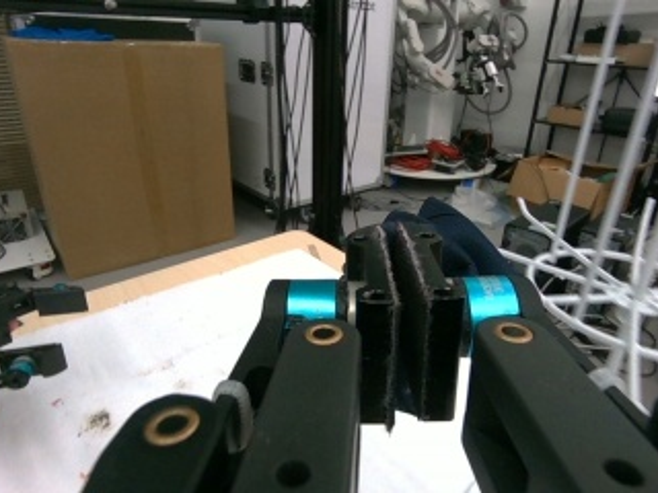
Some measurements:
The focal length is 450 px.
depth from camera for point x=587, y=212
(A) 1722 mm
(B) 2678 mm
(A)
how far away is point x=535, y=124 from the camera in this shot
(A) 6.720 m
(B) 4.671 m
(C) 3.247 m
(C)
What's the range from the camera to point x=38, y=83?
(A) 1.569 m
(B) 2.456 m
(A)
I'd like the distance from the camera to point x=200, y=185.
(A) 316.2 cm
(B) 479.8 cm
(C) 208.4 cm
(C)
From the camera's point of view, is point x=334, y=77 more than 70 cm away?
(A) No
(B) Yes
(B)
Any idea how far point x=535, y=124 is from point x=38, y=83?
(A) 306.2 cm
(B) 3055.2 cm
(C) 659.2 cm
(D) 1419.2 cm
(A)
